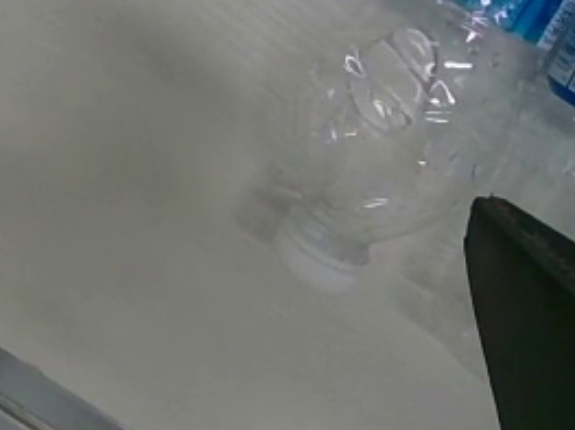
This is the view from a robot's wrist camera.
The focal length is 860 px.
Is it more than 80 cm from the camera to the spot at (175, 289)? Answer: Nope
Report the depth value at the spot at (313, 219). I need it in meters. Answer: Around 0.330 m
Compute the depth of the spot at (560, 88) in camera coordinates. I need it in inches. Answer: Around 10.6 in
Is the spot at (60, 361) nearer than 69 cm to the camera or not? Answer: Yep
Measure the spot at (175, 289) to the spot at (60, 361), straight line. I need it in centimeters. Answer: Around 6.0 cm
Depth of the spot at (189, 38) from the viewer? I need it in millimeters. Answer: Around 304 mm
